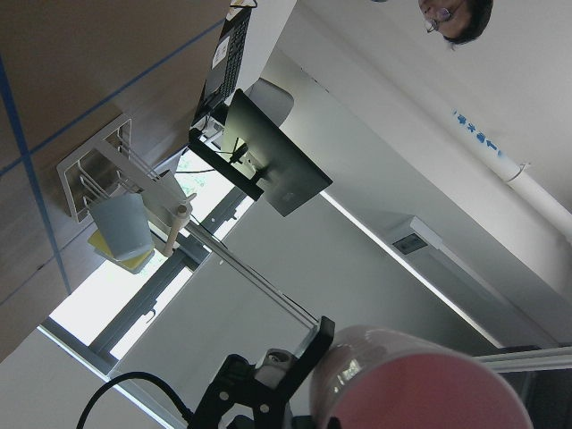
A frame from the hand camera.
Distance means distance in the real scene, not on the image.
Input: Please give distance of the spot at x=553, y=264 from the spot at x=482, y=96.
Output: About 1.10 meters.
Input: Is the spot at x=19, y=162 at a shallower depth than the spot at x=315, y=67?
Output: yes
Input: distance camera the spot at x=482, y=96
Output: I'd estimate 2.57 meters.
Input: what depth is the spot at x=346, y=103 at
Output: Close to 2.32 meters.
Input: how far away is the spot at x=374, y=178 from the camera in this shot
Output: Roughly 2.59 meters.
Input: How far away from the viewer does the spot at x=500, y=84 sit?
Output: Looks like 2.46 meters.
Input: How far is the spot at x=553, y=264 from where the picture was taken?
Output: It's roughly 2.46 meters from the lens.
